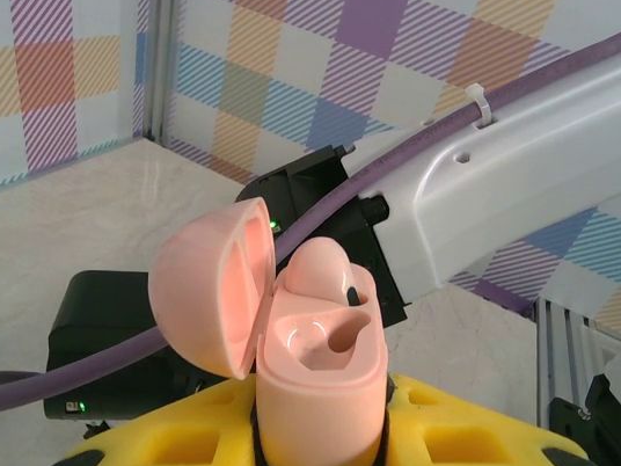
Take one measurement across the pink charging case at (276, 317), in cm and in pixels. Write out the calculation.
Physical span ≈ 4.7 cm
Opposite edges: (197, 219), (378, 443)
Span in the image = sqrt((378 - 197)^2 + (443 - 219)^2) = 288 px
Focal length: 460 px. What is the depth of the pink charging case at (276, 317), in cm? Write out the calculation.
Distance from the camera = focal length * physical span / span in the image = 460 * 4.7 / 288 = 7.5 cm
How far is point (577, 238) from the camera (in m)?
0.658
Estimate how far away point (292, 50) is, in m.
0.710
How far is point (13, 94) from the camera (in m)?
0.583
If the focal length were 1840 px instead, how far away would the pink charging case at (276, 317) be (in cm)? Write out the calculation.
Distance from the camera = focal length * physical span / span in the image = 1840 * 4.7 / 288 = 30.0 cm
